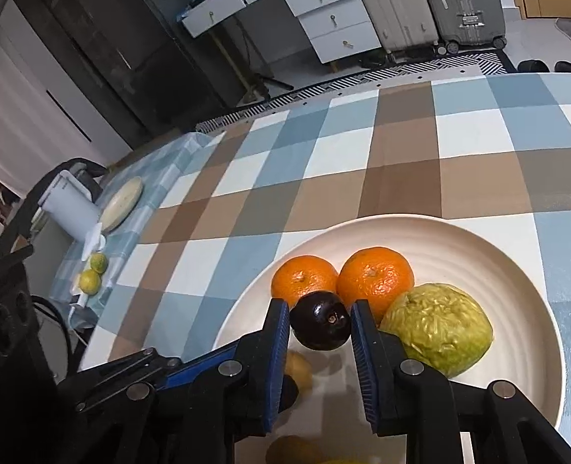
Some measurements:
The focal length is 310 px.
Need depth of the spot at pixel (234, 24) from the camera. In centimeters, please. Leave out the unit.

197.9

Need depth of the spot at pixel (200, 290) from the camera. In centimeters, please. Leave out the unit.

28.5

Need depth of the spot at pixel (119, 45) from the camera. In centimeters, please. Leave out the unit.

186.3

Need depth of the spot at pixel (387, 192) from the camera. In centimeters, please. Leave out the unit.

24.0

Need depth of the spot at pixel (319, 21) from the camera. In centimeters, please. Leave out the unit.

146.6

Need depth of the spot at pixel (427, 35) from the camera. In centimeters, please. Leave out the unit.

133.1

